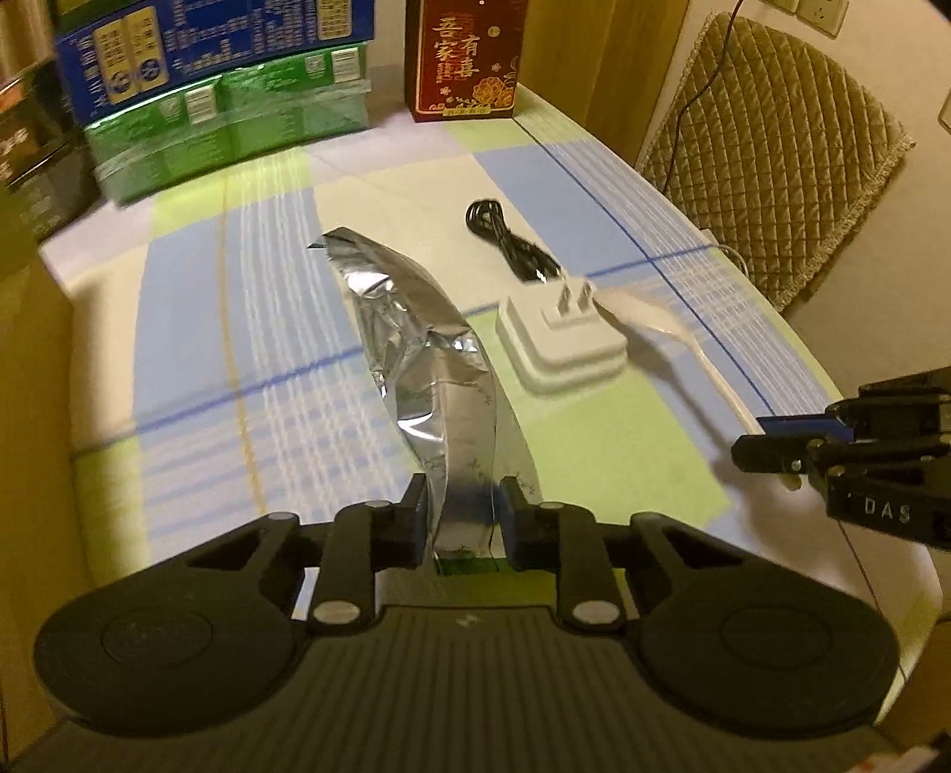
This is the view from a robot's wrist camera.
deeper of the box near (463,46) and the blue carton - The box.
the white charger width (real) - 0.06 m.
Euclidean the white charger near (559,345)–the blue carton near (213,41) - 0.35 m.
